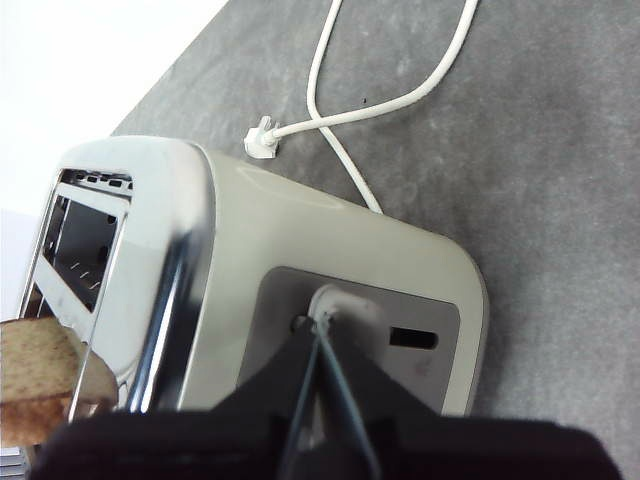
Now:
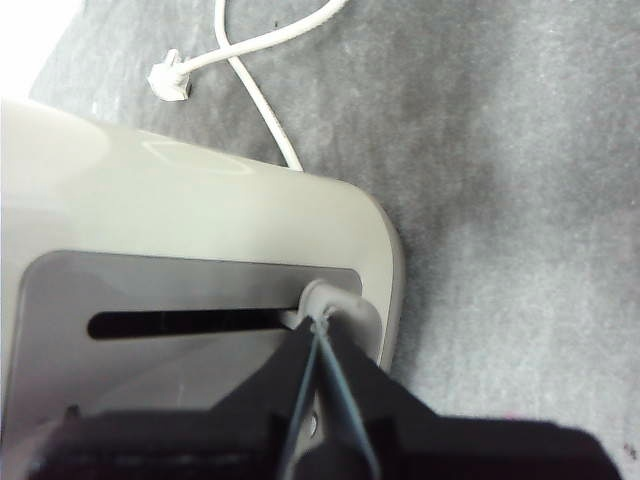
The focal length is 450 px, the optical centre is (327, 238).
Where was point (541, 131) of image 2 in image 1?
[612, 200]
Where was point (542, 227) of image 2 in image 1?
[615, 278]
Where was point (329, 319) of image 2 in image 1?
on the gripper
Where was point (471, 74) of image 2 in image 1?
[548, 151]
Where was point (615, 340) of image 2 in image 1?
out of view
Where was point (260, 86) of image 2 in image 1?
[348, 151]
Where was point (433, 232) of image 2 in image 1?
[514, 279]
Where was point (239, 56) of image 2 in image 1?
[329, 126]
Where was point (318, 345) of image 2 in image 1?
on the gripper
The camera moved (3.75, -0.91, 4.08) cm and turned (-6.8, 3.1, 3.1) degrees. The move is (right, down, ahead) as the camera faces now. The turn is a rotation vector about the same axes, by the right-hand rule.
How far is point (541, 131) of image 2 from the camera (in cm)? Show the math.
In image 1: (612, 200)
Lens distortion: small
Corrected for the turn = (612, 200) rotated by (6.8, -3.1, -3.1) degrees = (580, 133)
Parallax in x = 580 - 541 = 39 px
Pixels from centre = 580 - 327 = 253 px
Depth = (focal length * move right - pixels from centre * move ahead) / parallax = (450 * 3.75 - 253 * 4.08) / 39 = (1687.5 - 1032.24) / 39 = 655.26 / 39 = 16.8 cm
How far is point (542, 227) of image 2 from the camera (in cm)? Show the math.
In image 1: (615, 278)
Lens distortion: small
Corrected for the turn = (615, 278) rotated by (6.8, -3.1, -3.1) degrees = (582, 210)
Parallax in x = 582 - 542 = 40 px
Pixels from centre = 582 - 327 = 255 px
Depth = (focal length * move right - pixels from centre * move ahead) / parallax = (450 * 3.75 - 255 * 4.08) / 40 = (1687.5 - 1040.4) / 40 = 647.1 / 40 = 16.2 cm
